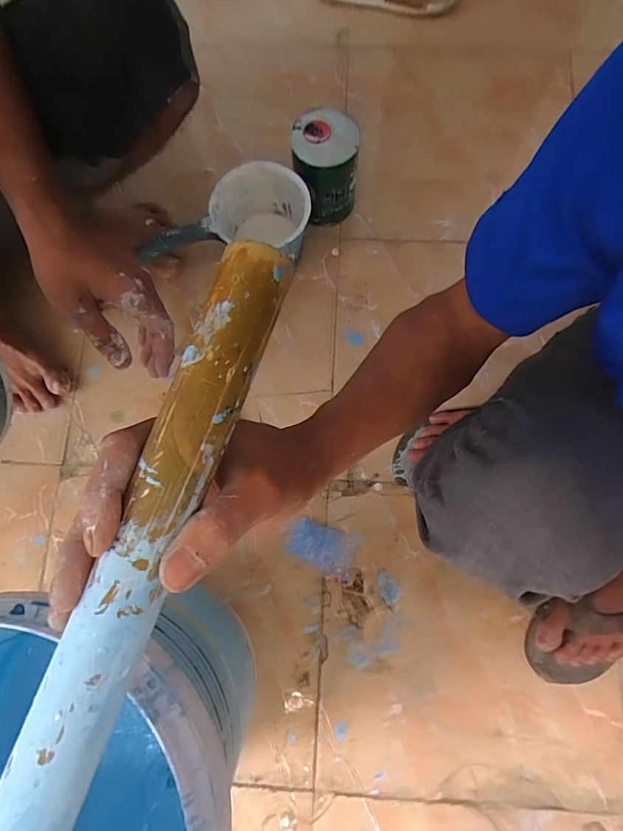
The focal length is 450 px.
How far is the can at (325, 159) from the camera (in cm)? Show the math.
Endpoints: (325, 107), (325, 225)
True size ≈ 18.6 cm
Size in pixels = 225 - 107 = 118 px
Depth = focal length · true size / size in pixels = 450 · 18.6 / 118 = 70.9 cm
